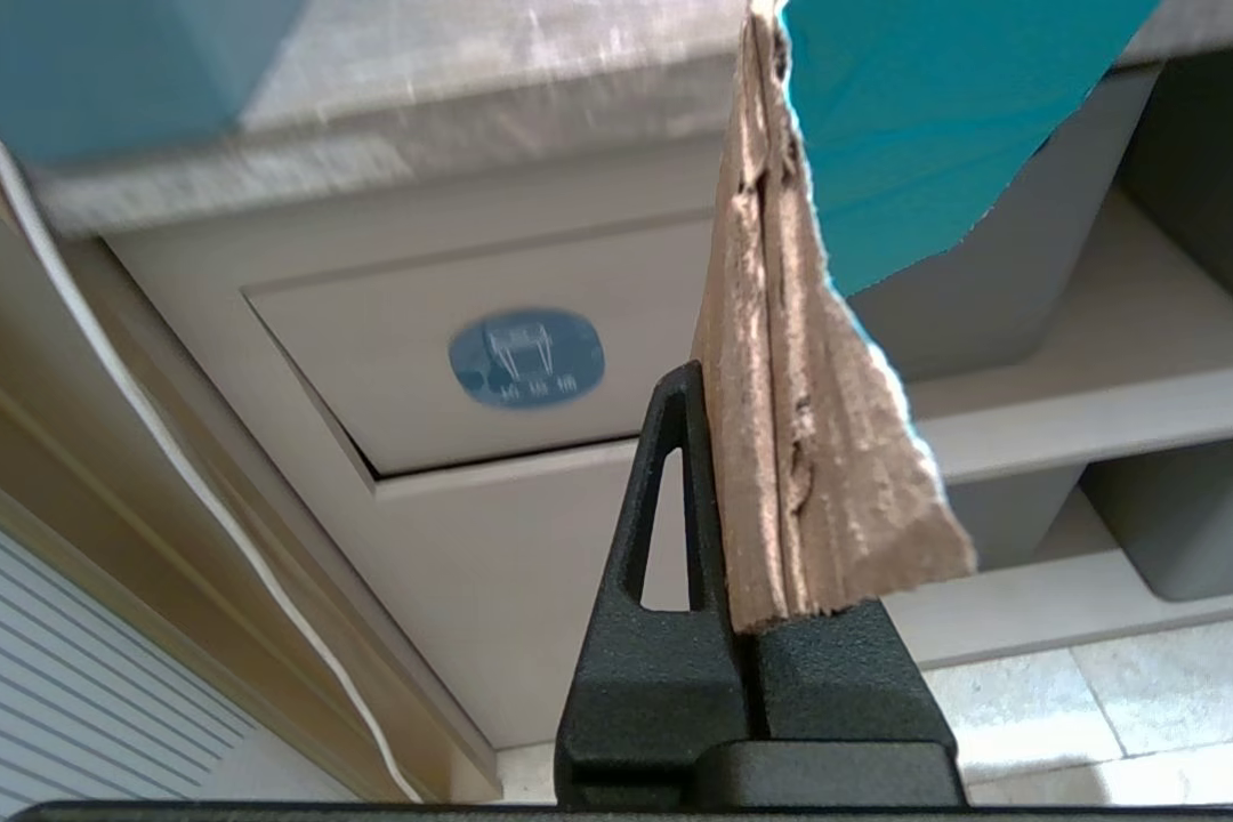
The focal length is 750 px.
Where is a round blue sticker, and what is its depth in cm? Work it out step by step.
Pixel: (526, 357)
Endpoints: (453, 369), (601, 348)
Apparent size = √((601 − 453)² + (369 − 348)²) = 149 px
Physical size ≈ 9.9 cm
Depth = focal length × physical size / apparent size = 750 × 9.9 / 149 = 49.8 cm
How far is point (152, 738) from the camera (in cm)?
47.7
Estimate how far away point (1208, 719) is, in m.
0.924
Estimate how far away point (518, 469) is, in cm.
57.6
